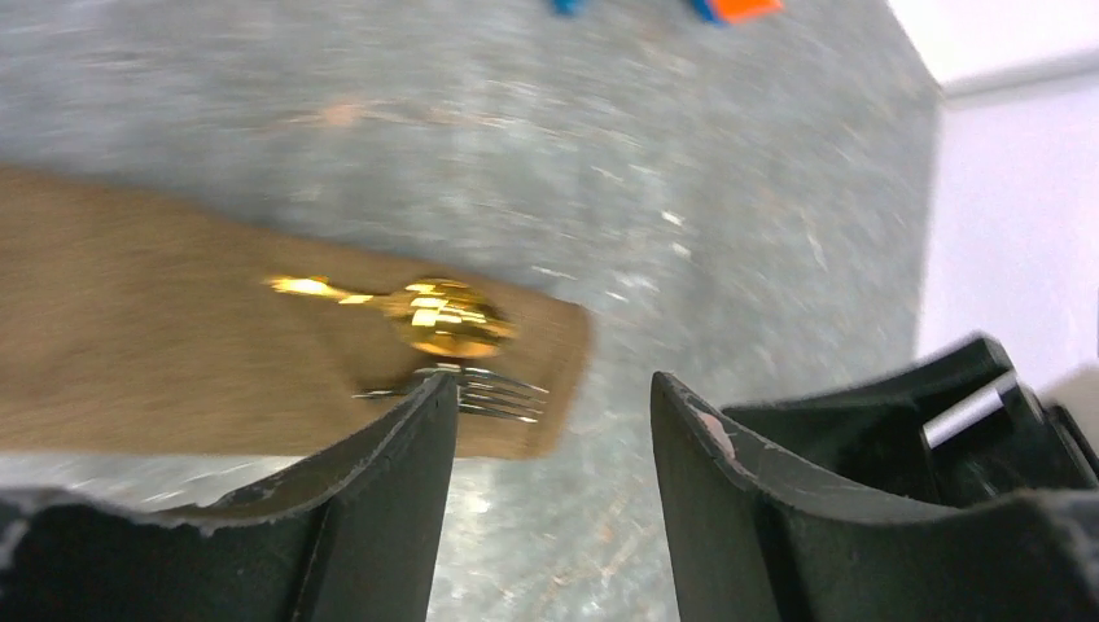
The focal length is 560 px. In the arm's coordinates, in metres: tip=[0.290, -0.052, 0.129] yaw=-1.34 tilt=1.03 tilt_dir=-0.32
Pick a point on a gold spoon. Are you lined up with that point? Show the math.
Gold spoon: at (451, 324)
Spot straight below the gripper: (381, 348)
Gap right in the image ≈ 0.031 m
Gap up in the image ≈ 0.008 m
Image right, in the arm's axes = (cos(yaw), sin(yaw)) = (cos(-1.34), sin(-1.34)) = (0.229, -0.973)
Image up, in the arm's axes = (-sin(yaw), cos(yaw)) = (0.973, 0.229)
Move = gap right × image right + gap up × image up = 0.031 × (0.229, -0.973) + 0.008 × (0.973, 0.229) = (0.015, -0.028) m
Target = tip + move = (0.290, -0.052) + (0.015, -0.028) = (0.305, -0.080) m
Distance to move = √(0.015² + (-0.028)²) = 0.032 m
Lined up (within 0.02 m)? 0.032 ≥ 0.02, so no
